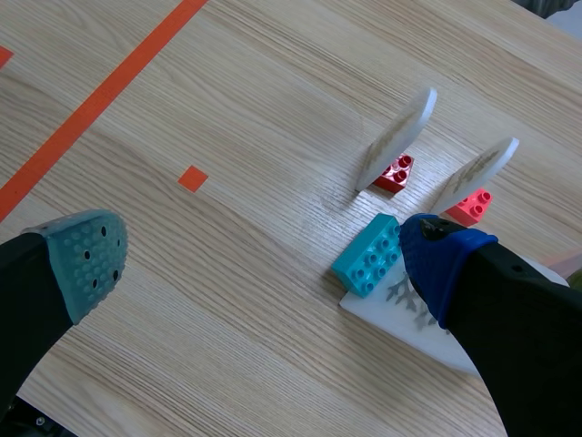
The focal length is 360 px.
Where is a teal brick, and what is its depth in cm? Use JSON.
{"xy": [366, 259], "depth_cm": 28.2}
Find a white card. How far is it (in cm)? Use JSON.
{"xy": [403, 131], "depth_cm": 25.8}
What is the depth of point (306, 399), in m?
0.28
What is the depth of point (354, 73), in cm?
37.2
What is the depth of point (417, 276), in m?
0.11
